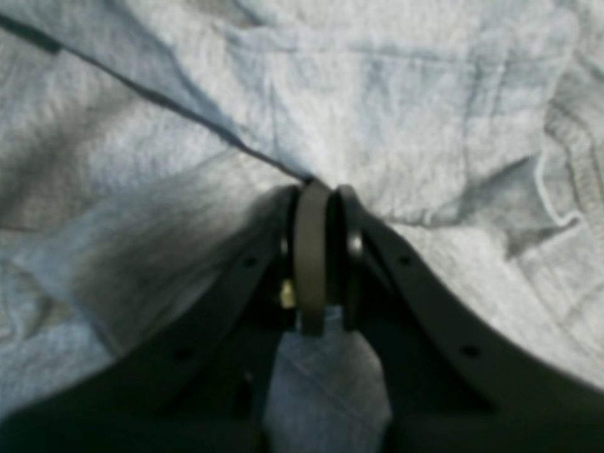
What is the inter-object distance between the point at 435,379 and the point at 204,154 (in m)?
0.098

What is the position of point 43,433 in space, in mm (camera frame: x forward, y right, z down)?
(43, -31, 25)

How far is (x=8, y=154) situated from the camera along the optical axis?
0.117 meters

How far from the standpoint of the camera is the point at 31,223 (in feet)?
0.405

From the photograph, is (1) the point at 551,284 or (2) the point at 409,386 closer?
(2) the point at 409,386

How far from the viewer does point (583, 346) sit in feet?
0.426

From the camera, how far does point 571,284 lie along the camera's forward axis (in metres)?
0.130

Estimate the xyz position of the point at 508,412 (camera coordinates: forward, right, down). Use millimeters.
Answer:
(45, 28, 26)

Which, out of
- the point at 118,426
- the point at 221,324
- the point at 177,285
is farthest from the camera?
the point at 177,285

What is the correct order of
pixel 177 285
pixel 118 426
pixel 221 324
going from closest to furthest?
pixel 118 426 < pixel 221 324 < pixel 177 285

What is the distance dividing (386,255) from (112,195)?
0.093m

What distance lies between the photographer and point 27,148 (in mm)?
118

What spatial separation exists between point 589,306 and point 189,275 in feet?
0.500

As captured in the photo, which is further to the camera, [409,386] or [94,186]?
[94,186]

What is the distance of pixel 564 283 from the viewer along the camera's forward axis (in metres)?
0.130

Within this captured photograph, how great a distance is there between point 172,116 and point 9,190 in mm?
58

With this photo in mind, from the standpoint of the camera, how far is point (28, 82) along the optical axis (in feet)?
0.389

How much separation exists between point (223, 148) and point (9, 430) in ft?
0.305

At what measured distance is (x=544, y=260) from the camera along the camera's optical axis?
5.13 inches

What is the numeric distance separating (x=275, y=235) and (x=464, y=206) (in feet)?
0.260

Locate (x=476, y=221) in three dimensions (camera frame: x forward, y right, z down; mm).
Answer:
(130, 68, -2)

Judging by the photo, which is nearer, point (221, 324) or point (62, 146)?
point (221, 324)

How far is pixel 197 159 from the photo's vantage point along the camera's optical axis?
0.397 feet
